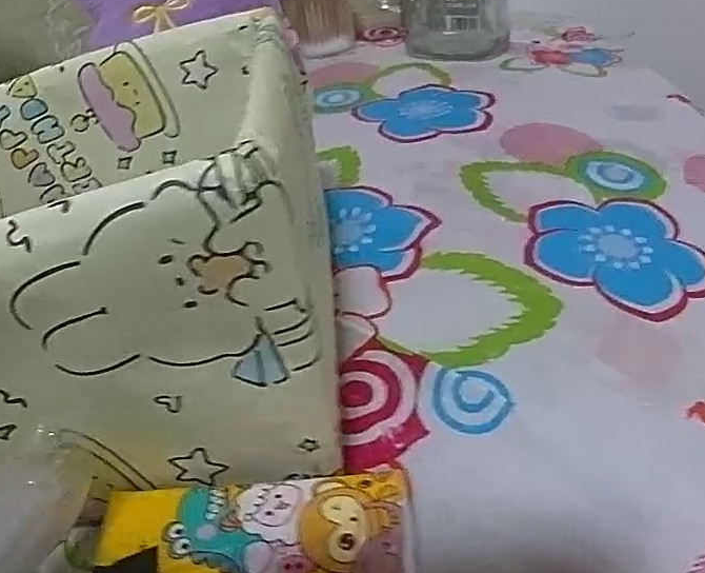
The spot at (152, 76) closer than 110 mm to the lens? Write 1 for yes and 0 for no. 0
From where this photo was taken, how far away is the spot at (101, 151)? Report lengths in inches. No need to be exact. 10 in
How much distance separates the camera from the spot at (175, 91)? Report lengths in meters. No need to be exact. 0.24 m
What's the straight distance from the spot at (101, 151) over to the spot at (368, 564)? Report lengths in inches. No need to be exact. 8 in
